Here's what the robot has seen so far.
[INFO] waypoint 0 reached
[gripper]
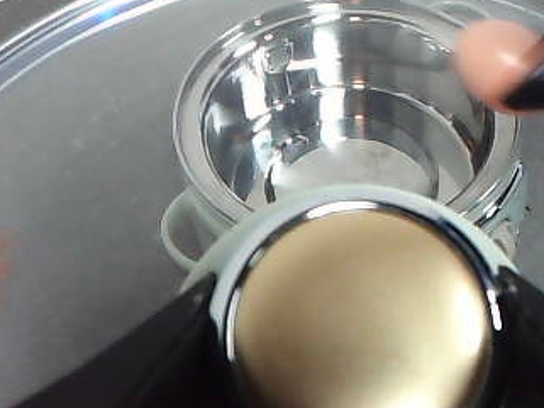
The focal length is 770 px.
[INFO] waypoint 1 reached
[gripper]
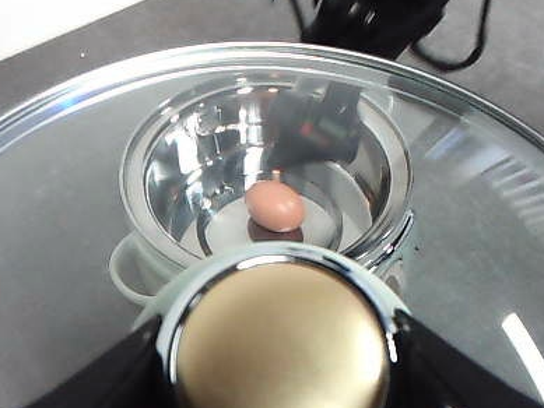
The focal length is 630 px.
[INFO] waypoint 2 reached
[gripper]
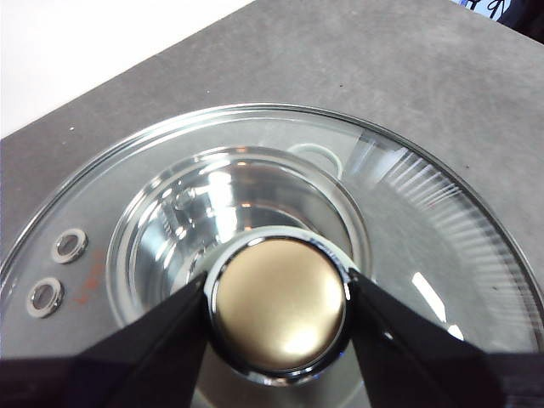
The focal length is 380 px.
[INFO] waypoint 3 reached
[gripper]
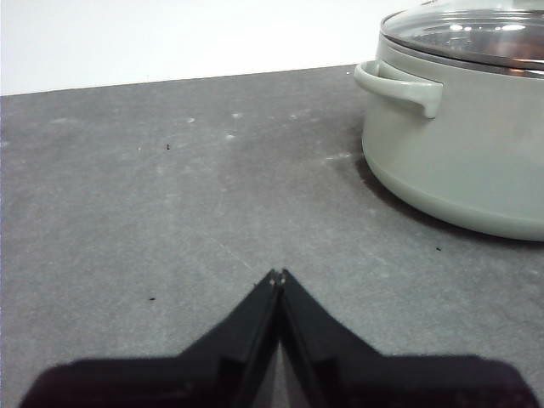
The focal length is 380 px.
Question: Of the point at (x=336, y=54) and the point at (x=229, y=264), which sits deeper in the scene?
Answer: The point at (x=336, y=54).

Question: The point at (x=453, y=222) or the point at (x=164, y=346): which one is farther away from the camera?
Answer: The point at (x=453, y=222).

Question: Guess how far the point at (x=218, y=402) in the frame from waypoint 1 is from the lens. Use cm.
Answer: 10.2 cm.

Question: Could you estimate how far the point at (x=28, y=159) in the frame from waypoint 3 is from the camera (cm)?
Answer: 45.2 cm.

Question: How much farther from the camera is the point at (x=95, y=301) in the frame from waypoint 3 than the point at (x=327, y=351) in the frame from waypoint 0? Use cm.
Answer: 16.5 cm.

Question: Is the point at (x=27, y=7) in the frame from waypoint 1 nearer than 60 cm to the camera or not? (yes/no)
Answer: No.

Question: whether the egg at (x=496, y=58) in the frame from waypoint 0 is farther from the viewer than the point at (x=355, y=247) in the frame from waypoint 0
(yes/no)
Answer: Yes.

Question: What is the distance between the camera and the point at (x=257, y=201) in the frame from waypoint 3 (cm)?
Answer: 36.8 cm.

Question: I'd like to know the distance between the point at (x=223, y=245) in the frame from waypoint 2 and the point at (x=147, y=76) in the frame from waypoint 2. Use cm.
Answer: 65.5 cm.

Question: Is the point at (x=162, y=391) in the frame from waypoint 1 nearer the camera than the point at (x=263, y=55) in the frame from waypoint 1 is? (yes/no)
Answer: Yes.

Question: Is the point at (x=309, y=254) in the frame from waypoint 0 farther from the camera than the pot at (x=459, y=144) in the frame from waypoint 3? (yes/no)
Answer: No.

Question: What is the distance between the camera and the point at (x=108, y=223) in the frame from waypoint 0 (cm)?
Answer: 54.2 cm.

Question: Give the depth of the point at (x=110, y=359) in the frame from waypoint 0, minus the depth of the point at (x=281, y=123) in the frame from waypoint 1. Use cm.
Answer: -12.1 cm.

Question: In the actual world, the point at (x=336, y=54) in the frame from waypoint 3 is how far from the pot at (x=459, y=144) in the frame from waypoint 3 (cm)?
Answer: 55.0 cm.

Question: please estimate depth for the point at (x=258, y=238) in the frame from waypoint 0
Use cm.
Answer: 11.7 cm.

